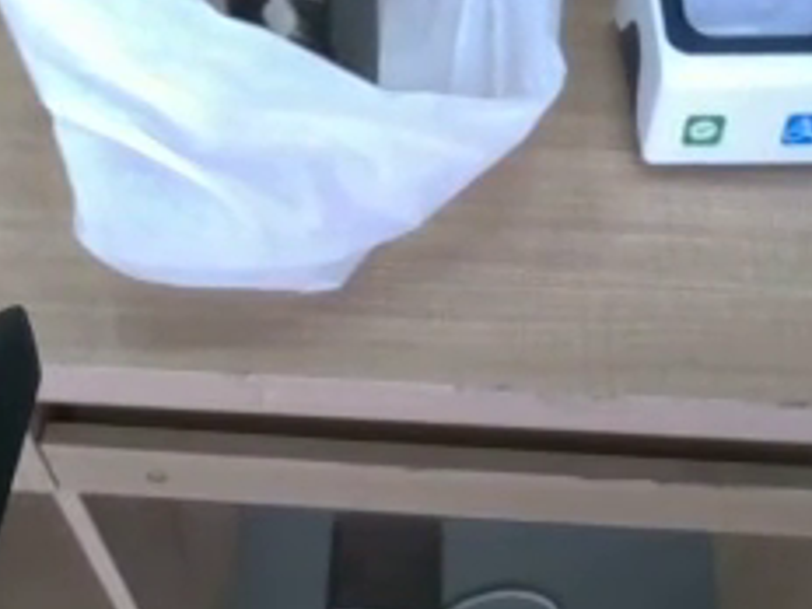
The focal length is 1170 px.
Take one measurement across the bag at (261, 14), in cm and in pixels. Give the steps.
True span ≈ 23.7 cm
Endpoints: (5, 14), (558, 14)
Apparent span = 558 − 5 = 553 px
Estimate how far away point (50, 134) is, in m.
0.557
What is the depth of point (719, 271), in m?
0.510
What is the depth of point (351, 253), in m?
0.487
